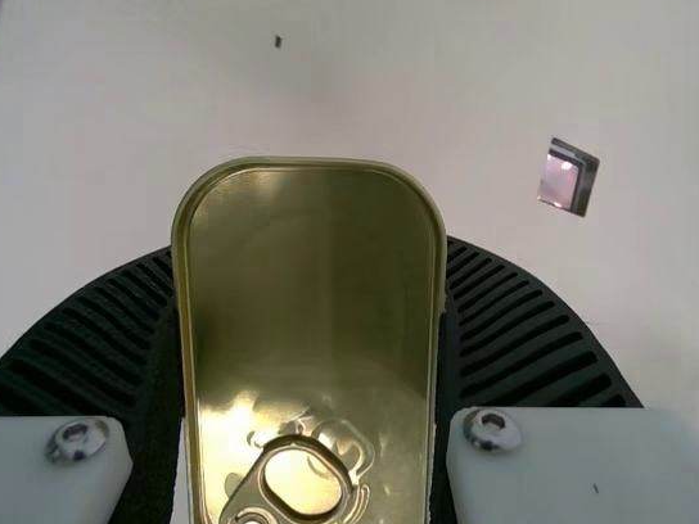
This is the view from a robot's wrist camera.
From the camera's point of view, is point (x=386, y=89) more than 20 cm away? yep
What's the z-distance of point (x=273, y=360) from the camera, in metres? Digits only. 0.110
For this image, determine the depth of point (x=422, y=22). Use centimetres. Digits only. 33.0
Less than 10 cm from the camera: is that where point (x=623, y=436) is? yep
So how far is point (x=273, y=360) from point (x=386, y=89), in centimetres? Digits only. 26.0
